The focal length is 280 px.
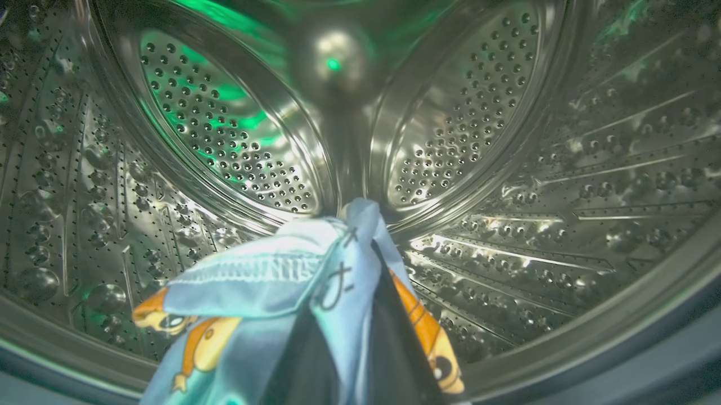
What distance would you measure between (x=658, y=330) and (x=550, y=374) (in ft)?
0.166

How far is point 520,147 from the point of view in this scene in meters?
0.302

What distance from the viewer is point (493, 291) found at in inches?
10.70

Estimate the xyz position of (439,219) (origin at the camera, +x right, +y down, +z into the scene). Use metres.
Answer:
(0.104, 0.033, 0.357)

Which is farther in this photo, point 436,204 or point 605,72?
point 436,204

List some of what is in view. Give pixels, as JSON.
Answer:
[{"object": "clothes", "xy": [253, 281]}]

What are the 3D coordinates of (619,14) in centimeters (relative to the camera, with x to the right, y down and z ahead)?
(22.0, -15.1, 21.6)

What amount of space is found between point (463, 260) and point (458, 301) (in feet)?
0.156

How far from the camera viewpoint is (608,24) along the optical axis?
0.225 meters

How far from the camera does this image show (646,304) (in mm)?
109

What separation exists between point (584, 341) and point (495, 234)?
0.183 metres

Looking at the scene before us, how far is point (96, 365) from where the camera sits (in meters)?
0.154

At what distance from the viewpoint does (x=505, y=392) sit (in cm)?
13.8

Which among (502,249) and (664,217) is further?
(502,249)

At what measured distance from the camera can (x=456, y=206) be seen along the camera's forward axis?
13.56 inches

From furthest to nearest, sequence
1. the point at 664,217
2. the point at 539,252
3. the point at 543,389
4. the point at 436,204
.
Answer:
the point at 436,204
the point at 539,252
the point at 664,217
the point at 543,389

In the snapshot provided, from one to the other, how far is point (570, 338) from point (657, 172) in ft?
0.512

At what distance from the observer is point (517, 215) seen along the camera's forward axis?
0.951 feet
